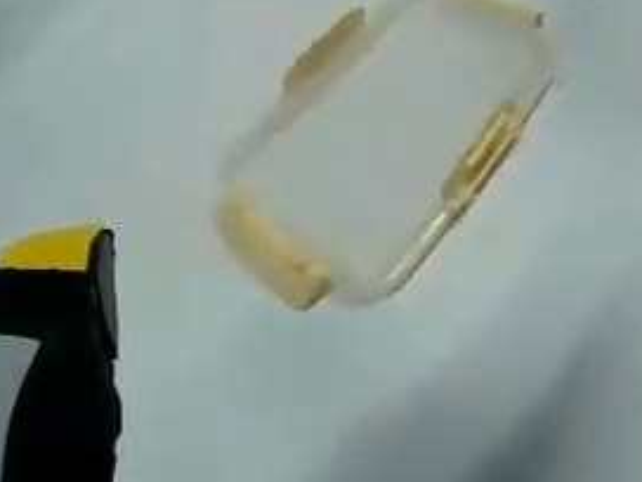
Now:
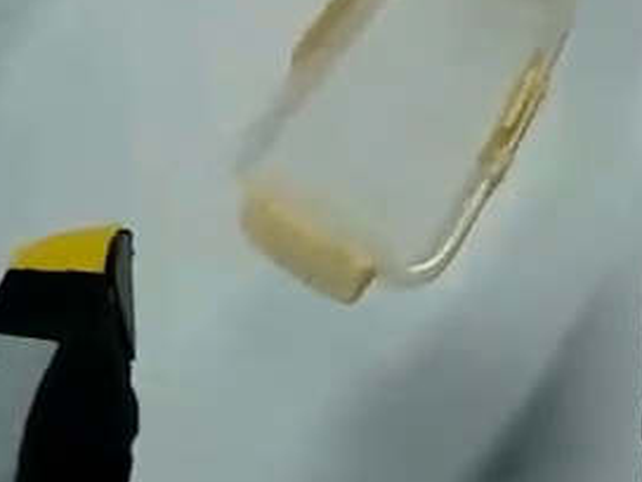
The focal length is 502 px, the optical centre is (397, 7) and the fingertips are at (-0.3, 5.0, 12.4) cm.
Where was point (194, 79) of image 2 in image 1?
[196, 89]
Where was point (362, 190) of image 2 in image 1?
[331, 208]
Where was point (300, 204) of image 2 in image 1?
[272, 214]
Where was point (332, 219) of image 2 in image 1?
[298, 231]
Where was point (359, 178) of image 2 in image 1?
[331, 197]
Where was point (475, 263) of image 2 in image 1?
[431, 289]
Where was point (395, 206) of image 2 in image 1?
[360, 227]
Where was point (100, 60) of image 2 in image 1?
[112, 62]
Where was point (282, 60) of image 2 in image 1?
[276, 82]
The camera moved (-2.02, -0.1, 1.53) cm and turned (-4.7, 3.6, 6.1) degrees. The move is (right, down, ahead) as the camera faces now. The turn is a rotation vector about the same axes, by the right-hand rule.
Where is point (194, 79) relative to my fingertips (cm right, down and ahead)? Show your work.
In image 1: (196, 89)
Lens distortion: significant, but it mostly cancels in the depth
Without the rotation = (196, 89) rotated by (4.7, -3.6, -6.1) degrees = (169, 72)
Disparity in x = 169 − 194 = -25 px
Pixels from centre = 169 − 397 = -228 px
Depth = (focal length × move right − pixels from centre × move ahead) ÷ disparity = (502 × (-2.02) − (-228) × 1.53) ÷ (-25) = (-1014.04 − (-348.84)) ÷ (-25) = -665.2 ÷ (-25) = 26.6 cm
Right of the camera ≈ -11.5 cm
Down from the camera ≈ 4.0 cm
Offset = (right, down, depth) − fingertips = (-11.5, 4.0, 26.6) − (-0.3, 5.0, 12.4) = (-11.2, -1.0, 14.2) cm
Is that point where the fingertips would close? no
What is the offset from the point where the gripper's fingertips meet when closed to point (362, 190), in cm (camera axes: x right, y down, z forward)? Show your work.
In image 1: (331, 208)
Lens distortion: significant, but it mostly cancels in the depth
Without the rotation = (331, 208) rotated by (4.7, -3.6, -6.1) degrees = (320, 171)
Disparity in x = 320 − 362 = -42 px
Pixels from centre = 320 − 397 = -77 px
Depth = (focal length × move right − pixels from centre × move ahead) ÷ disparity = (502 × (-2.02) − (-77) × 1.53) ÷ (-42) = (-1014.04 − (-117.81)) ÷ (-42) = -896.23 ÷ (-42) = 21.3 cm
Right of the camera ≈ -1.6 cm
Down from the camera ≈ 8.1 cm
Offset = (right, down, depth) − fingertips = (-1.6, 8.1, 21.3) − (-0.3, 5.0, 12.4) = (-1.3, 3.1, 8.9) cm
Is that point where the fingertips would close? no
